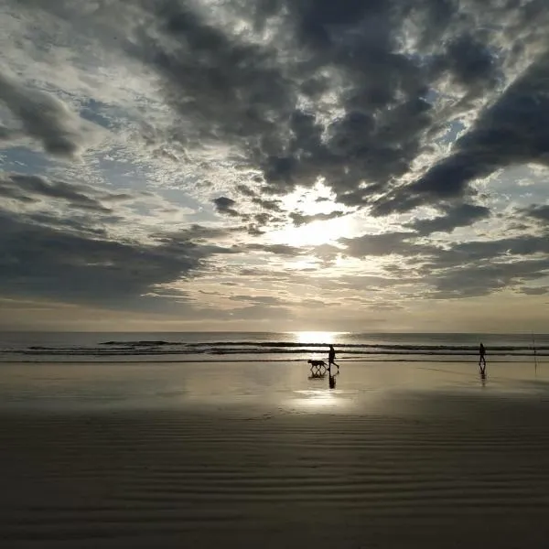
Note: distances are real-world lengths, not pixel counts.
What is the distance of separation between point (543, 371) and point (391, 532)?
31255mm

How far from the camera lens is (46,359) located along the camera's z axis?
4000 cm

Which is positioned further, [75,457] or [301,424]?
[301,424]

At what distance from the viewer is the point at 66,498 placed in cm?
665

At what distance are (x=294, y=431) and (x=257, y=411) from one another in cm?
320

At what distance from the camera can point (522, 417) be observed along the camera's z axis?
1337 centimetres

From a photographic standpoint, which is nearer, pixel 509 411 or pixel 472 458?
pixel 472 458

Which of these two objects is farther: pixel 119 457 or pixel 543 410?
pixel 543 410

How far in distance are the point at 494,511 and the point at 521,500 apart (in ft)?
2.21

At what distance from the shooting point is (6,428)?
11.6 metres

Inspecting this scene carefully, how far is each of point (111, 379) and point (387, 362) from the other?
77.1ft

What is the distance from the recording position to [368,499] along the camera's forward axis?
260 inches

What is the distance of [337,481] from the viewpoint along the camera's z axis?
24.0 feet

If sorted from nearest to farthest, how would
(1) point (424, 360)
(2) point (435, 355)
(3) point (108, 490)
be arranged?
1. (3) point (108, 490)
2. (1) point (424, 360)
3. (2) point (435, 355)

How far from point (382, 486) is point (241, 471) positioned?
2.28 meters

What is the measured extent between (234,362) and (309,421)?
85.9 feet

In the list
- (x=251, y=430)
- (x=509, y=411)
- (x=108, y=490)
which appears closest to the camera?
(x=108, y=490)

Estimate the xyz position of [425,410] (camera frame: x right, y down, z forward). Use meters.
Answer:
(4.63, 4.16, 14.66)

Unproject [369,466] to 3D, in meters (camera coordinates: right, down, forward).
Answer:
(1.62, 3.27, 8.17)

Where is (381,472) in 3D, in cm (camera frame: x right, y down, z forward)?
(173, 322, 779)

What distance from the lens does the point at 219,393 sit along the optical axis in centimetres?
1900

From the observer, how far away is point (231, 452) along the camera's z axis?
30.0 feet

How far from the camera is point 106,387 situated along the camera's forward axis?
2092cm
